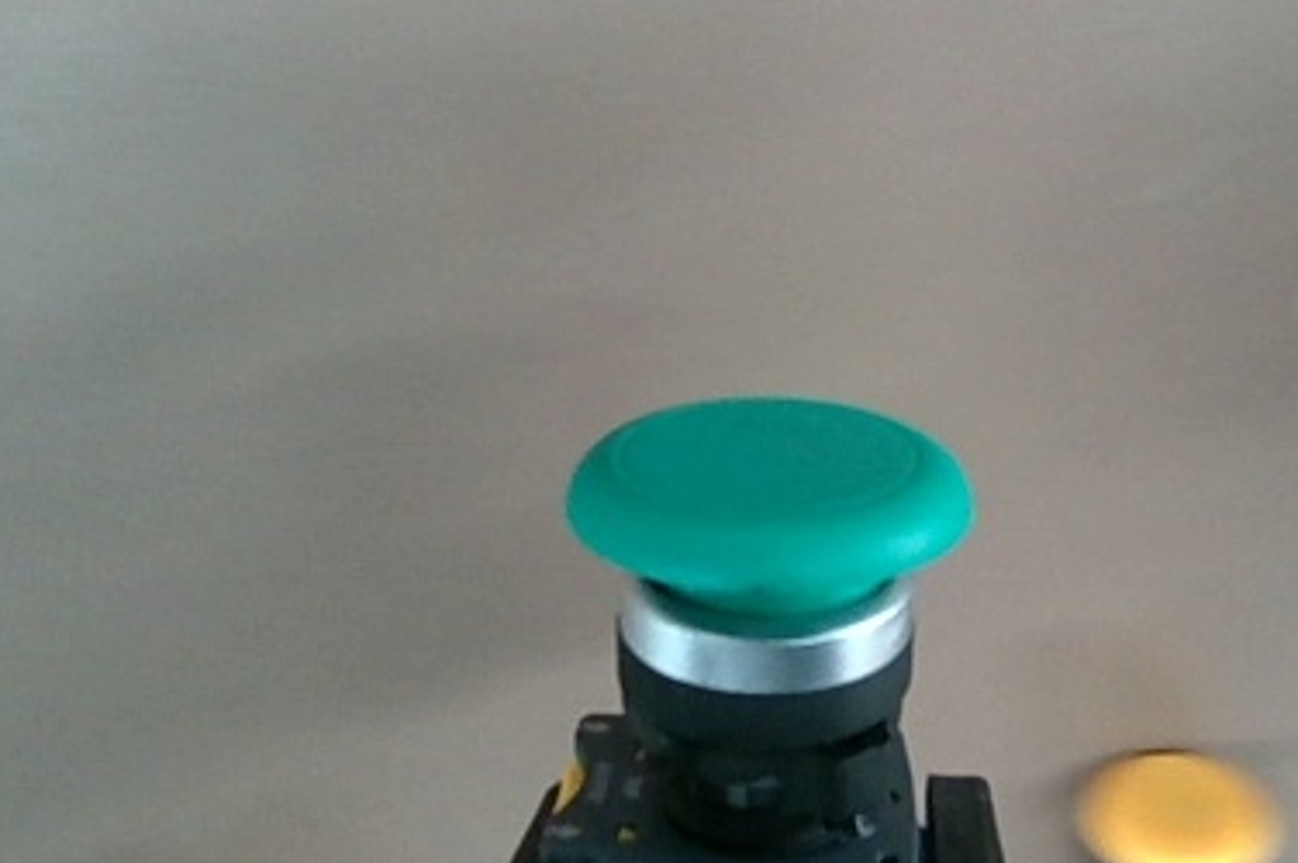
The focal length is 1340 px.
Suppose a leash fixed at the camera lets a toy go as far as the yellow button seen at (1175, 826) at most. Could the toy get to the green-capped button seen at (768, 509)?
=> yes
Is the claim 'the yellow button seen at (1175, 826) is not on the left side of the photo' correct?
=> yes
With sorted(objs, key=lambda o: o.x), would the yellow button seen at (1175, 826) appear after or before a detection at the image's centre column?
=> after
